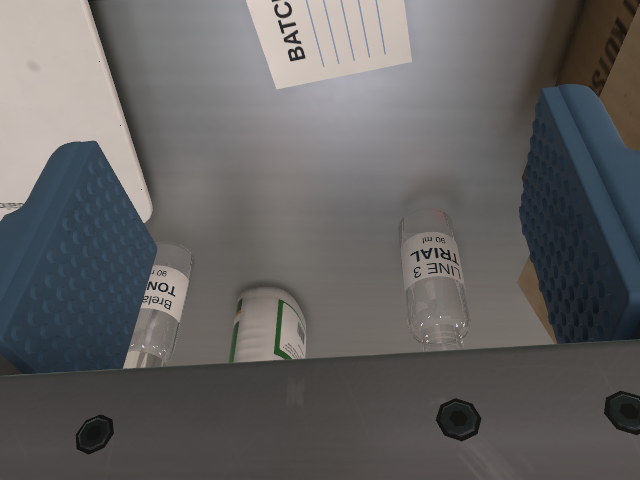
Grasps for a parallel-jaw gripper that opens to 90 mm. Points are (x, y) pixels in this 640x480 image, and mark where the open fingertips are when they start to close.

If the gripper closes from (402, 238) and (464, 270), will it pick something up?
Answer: Yes

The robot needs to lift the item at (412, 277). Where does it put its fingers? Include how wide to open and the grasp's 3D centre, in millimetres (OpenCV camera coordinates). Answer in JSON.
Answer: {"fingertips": [[386, 253], [475, 248]], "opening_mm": 56, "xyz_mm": [71, 7, 355]}

